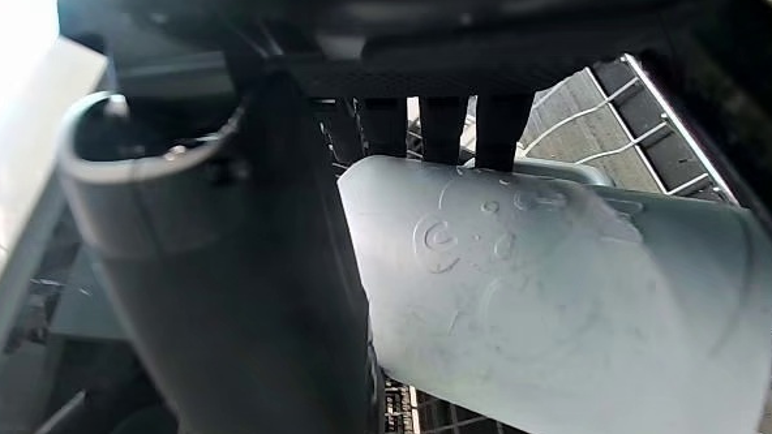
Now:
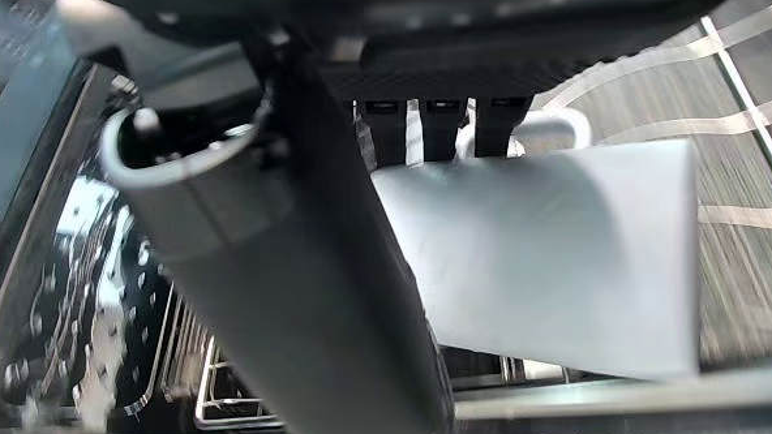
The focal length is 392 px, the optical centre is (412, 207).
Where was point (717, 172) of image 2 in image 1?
hidden
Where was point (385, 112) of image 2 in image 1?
on the gripper
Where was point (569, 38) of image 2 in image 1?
on the gripper
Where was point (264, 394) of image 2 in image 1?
on the gripper
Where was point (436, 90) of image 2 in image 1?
on the gripper
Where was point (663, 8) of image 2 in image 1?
on the gripper
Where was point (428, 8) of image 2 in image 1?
on the gripper
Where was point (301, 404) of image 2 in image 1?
on the gripper
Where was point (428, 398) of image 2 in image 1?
on the gripper
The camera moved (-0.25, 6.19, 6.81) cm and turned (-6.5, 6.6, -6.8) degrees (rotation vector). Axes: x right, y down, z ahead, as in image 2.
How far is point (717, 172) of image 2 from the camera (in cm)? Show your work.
In image 1: hidden, so can't triangulate
Depth by eye ≈ 49.9 cm
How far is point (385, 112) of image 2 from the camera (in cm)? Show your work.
In image 1: it moves with the camera, so can't triangulate
Depth by eye ≈ 10.9 cm
